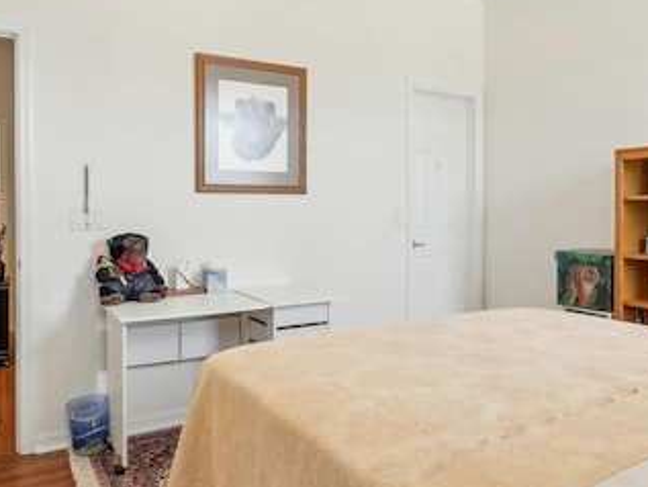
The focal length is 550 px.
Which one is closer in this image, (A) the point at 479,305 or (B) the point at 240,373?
(B) the point at 240,373

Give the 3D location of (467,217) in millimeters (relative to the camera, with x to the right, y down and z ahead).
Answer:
(1096, -207, 4241)

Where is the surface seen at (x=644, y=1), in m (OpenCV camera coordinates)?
(1.87, -1.42, 3.18)

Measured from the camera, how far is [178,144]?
3.04 m

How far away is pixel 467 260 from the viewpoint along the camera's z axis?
4.27m

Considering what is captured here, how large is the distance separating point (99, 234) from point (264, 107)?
1208 mm

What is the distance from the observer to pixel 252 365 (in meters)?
1.49

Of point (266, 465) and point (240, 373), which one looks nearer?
point (266, 465)

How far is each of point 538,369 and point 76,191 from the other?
232 centimetres

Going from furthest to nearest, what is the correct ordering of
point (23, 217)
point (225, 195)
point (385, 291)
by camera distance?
1. point (385, 291)
2. point (225, 195)
3. point (23, 217)

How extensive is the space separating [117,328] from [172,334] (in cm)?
47

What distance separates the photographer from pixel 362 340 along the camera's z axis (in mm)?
1750

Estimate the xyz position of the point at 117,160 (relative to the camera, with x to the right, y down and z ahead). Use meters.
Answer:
(-1.09, -0.44, 2.87)

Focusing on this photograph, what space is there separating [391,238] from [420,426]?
9.12 feet

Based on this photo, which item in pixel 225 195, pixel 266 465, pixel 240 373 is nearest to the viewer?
pixel 266 465

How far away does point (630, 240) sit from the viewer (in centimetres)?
312

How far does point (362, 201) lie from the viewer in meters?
3.70

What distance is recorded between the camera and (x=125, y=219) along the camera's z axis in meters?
2.91

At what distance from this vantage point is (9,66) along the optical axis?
14.9 feet

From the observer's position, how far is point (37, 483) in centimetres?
242

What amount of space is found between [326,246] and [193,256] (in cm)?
88

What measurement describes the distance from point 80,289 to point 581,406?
2.42m
